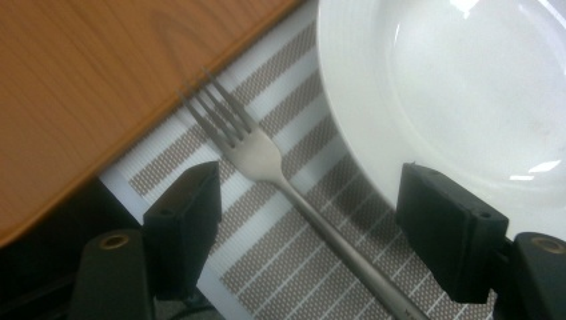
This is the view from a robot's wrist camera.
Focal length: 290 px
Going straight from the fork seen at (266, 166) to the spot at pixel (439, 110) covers 0.099 meters.
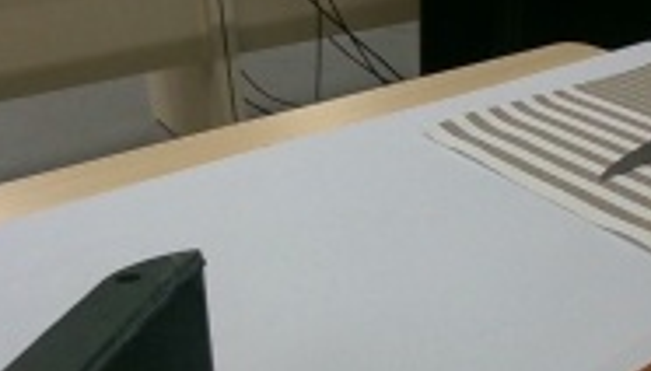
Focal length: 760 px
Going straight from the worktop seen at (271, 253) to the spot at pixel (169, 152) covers 0.158 meters.
